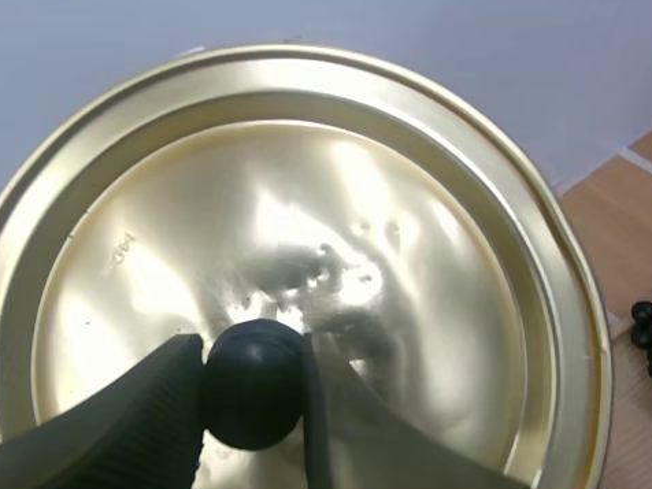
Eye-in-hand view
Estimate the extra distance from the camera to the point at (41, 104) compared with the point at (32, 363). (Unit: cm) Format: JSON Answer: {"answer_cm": 12.3}
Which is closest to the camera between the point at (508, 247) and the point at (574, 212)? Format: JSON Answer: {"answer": "point at (508, 247)"}
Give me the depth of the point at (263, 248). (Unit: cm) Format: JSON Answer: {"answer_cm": 15.0}
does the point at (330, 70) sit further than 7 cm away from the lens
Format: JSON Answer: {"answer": true}
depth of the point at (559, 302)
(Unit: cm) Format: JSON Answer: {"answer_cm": 13.6}
